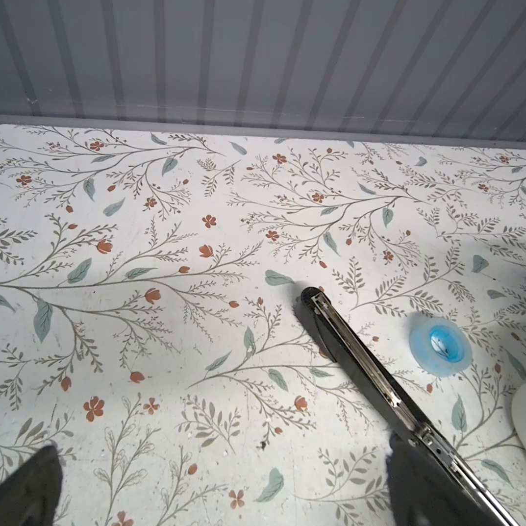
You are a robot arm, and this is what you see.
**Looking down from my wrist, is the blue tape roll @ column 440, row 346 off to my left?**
No.

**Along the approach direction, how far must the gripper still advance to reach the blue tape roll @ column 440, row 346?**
20.5 cm.

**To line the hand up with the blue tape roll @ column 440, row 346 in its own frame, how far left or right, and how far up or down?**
22.3 cm to the right, then 12.4 cm down.

